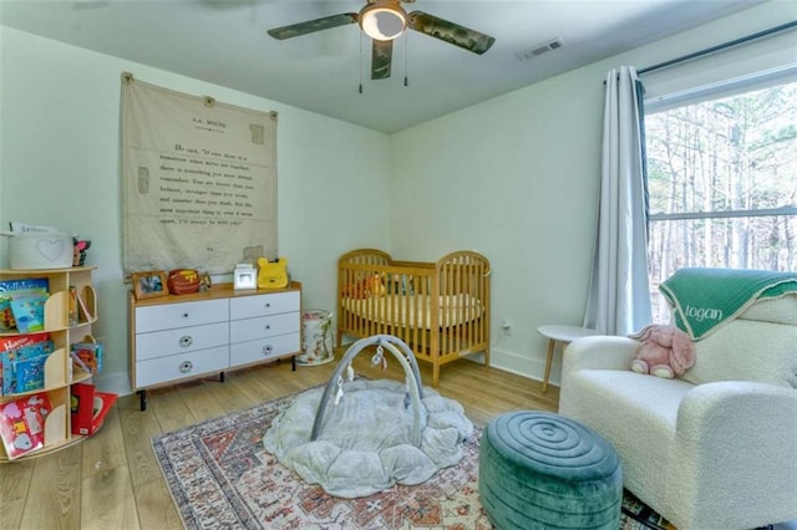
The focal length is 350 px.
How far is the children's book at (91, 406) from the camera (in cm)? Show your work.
Endpoints: (90, 383), (90, 436)
Actual span ≈ 28.6 cm
Span in pixels = 436 - 383 = 53 px
Distance = focal length × actual span / span in pixels = 350 × 28.6 / 53 = 188.9 cm
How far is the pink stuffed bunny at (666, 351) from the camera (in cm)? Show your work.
Endpoints: (633, 356), (696, 356)
Actual span ≈ 30.4 cm
Span in pixels = 696 - 633 = 63 px
Distance = focal length × actual span / span in pixels = 350 × 30.4 / 63 = 168.9 cm
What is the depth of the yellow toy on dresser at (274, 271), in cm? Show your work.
Endpoints: (265, 257), (265, 290)
Actual span ≈ 26.7 cm
Span in pixels = 290 - 257 = 33 px
Distance = focal length × actual span / span in pixels = 350 × 26.7 / 33 = 283.2 cm
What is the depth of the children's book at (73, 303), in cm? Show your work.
Endpoints: (72, 286), (73, 325)
Actual span ≈ 21.8 cm
Span in pixels = √((73 - 72)² + (325 - 286)²) = 39 px
Distance = focal length × actual span / span in pixels = 350 × 21.8 / 39 = 195.6 cm
